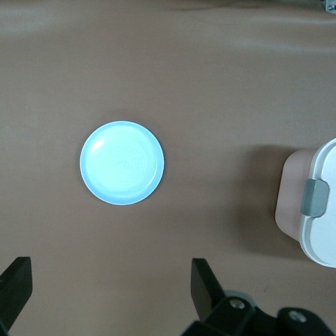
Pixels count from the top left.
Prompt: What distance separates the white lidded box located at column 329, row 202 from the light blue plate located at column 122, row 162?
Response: 15.7 inches

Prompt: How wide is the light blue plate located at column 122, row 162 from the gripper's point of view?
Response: 7.3 inches

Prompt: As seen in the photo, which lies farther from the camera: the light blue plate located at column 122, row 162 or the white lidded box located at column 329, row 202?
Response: the light blue plate

